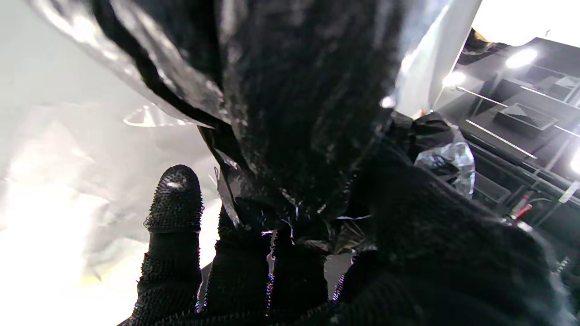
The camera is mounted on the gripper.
From the viewpoint of this photo, the surface at column 63, row 96 is thirty-four centimetres away.
Of the surface at column 416, row 113 and the surface at column 487, row 79, the one in front from the camera's view is the surface at column 416, row 113.
Straight-line distance, the surface at column 500, row 64 to the surface at column 33, row 184: six hundred fifteen centimetres.
